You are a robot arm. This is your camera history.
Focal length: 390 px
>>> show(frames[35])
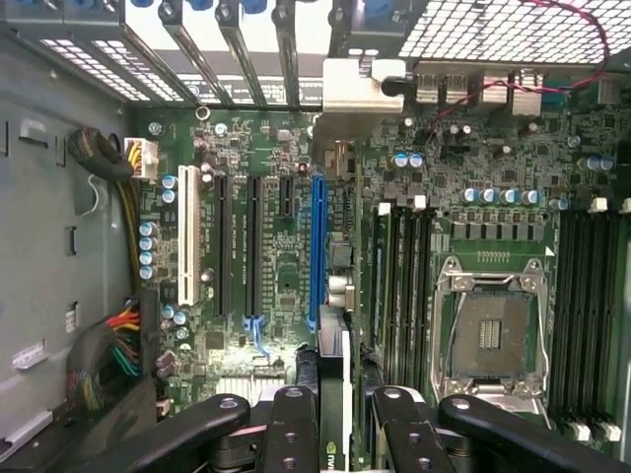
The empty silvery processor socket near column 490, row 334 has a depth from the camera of 26 cm.
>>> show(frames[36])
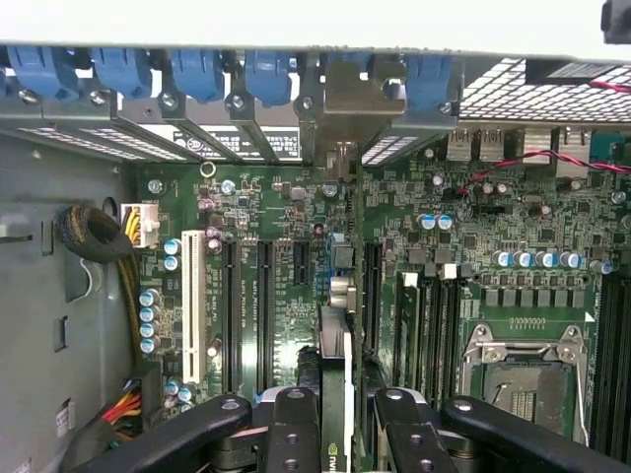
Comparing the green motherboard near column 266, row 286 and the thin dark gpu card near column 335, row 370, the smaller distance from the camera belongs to the thin dark gpu card.
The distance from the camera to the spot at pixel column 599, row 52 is 7 cm.
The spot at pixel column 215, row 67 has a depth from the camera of 10 cm.
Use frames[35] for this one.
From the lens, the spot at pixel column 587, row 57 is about 20 cm away.
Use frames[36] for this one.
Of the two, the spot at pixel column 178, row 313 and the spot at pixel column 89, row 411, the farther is the spot at pixel column 178, row 313.
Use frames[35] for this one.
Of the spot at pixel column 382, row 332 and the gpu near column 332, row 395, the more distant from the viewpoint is the spot at pixel column 382, row 332.
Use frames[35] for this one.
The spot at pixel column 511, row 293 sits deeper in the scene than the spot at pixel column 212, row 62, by 8 cm.
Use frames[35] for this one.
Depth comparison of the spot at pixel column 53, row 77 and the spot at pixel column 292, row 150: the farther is the spot at pixel column 292, row 150.
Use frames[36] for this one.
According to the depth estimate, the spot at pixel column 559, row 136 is 19 cm from the camera.
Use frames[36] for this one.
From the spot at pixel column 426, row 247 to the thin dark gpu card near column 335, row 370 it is 12 cm.
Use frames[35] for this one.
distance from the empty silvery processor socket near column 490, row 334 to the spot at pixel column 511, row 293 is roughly 3 cm
